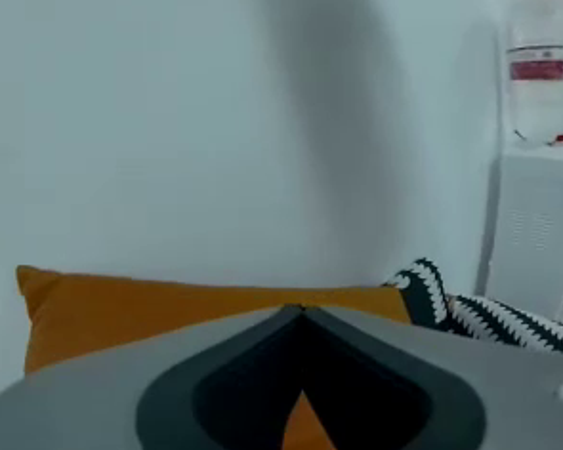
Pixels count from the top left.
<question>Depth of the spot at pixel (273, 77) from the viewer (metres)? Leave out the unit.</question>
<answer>0.328</answer>
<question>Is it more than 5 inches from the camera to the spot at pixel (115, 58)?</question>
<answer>Yes</answer>
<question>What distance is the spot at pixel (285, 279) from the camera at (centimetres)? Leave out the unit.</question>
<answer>42.8</answer>
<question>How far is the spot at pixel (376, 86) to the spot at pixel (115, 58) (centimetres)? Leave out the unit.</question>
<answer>38.6</answer>
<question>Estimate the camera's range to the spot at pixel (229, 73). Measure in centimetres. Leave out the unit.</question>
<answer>29.9</answer>
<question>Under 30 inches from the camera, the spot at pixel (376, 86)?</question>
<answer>Yes</answer>
